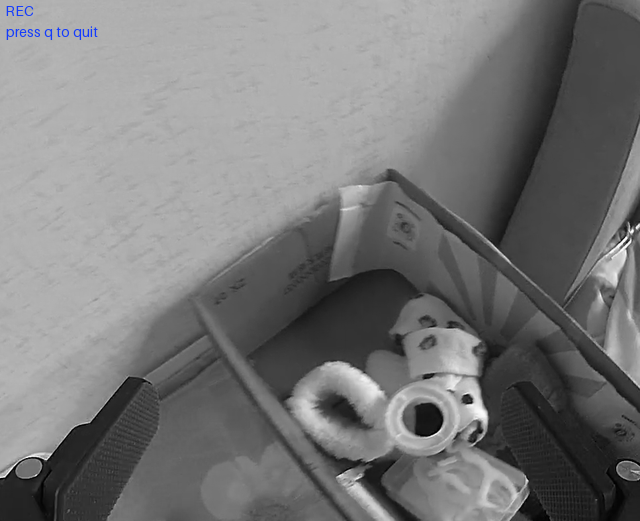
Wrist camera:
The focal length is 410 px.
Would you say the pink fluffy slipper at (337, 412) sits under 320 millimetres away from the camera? Yes
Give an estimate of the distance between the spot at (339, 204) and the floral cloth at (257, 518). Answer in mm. Roughly 243 millimetres
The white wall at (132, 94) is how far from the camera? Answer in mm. Roughly 161 millimetres
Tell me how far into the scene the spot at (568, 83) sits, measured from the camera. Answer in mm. Roughly 275 millimetres
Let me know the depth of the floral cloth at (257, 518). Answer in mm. Roughly 252 millimetres
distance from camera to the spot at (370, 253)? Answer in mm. Roughly 330 millimetres
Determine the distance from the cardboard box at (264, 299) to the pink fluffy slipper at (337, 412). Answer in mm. Roughly 105 millimetres
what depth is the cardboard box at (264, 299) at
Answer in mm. Roughly 299 millimetres
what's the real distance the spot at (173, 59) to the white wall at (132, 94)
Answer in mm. Roughly 25 millimetres
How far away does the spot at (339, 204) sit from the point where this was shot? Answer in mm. Roughly 303 millimetres
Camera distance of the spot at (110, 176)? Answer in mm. Roughly 177 millimetres
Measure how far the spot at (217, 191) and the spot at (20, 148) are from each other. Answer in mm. Roughly 120 millimetres
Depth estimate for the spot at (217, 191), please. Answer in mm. Roughly 233 millimetres
